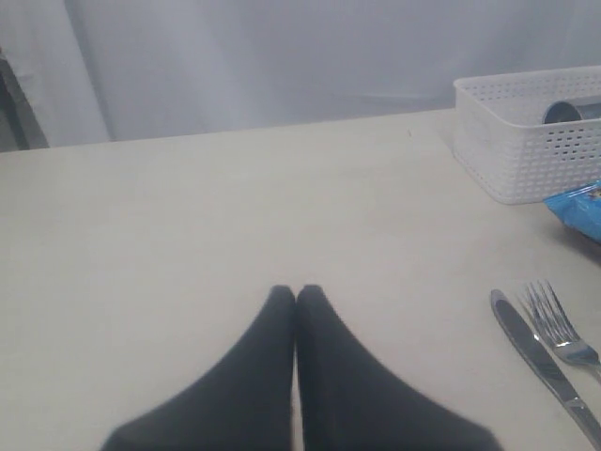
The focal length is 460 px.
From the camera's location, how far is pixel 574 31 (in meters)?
0.78

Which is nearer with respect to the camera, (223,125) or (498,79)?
(498,79)

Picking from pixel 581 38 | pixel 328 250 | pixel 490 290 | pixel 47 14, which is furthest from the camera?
pixel 581 38

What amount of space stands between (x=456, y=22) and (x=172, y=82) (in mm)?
472

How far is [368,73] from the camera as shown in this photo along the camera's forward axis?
2.606 feet

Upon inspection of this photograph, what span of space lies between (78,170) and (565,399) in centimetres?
58.4

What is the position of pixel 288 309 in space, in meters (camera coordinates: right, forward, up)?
(-0.002, 0.101, -0.023)

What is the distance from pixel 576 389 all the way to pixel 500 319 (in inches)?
2.51

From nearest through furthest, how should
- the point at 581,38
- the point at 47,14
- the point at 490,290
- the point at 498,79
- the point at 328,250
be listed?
the point at 490,290 → the point at 328,250 → the point at 498,79 → the point at 47,14 → the point at 581,38

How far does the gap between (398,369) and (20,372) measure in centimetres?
27.6

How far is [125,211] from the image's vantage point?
1.703 ft

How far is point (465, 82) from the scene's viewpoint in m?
0.56

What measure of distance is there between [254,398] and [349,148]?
566 mm

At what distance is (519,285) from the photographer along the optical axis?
0.38 meters

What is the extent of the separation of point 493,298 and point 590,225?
0.334 ft

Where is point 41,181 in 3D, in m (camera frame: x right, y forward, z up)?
(-0.327, 0.594, 0.029)

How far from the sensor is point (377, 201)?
0.50 meters

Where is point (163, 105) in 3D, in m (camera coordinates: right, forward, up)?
(-0.227, 0.783, 0.167)

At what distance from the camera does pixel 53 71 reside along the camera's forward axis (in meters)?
0.70

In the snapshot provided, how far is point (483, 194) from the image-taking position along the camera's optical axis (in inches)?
19.49

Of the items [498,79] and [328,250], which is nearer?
[328,250]

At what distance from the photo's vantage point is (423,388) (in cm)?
30.8

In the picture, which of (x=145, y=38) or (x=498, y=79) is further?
(x=145, y=38)
